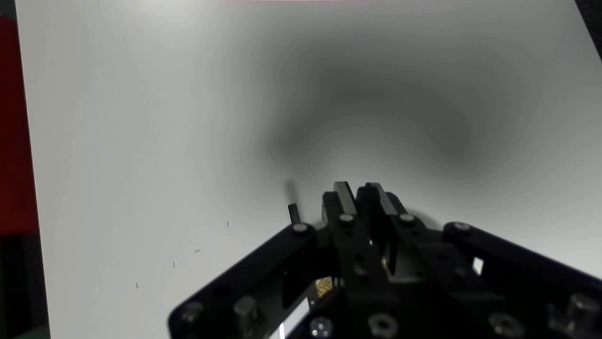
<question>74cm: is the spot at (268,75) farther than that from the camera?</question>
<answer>nope</answer>
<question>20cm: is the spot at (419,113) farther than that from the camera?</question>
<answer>yep</answer>
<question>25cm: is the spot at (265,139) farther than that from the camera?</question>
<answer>yep</answer>
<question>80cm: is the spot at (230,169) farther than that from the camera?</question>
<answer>nope</answer>
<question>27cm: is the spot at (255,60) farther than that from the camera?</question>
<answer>yep</answer>
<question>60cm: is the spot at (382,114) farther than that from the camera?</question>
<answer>nope</answer>
